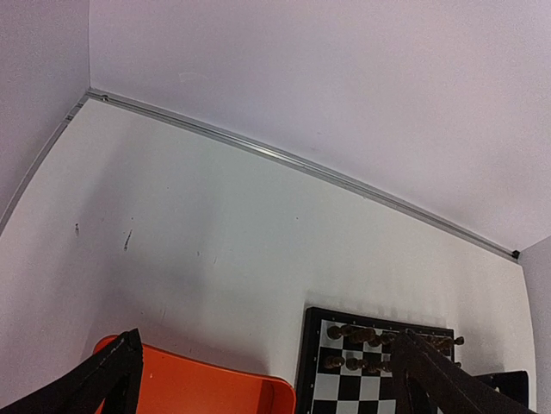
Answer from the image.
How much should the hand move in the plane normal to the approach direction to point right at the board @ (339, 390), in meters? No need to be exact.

Shift 0.08m right and 0.23m down.

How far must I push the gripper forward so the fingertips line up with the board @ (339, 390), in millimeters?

That'd be 104mm.

